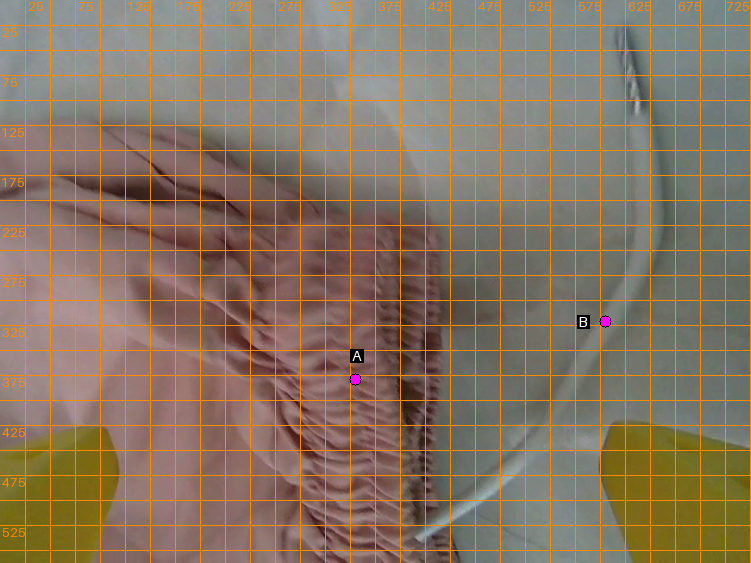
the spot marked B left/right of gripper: Right.
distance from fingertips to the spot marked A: 28 mm.
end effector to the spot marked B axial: 40 mm.
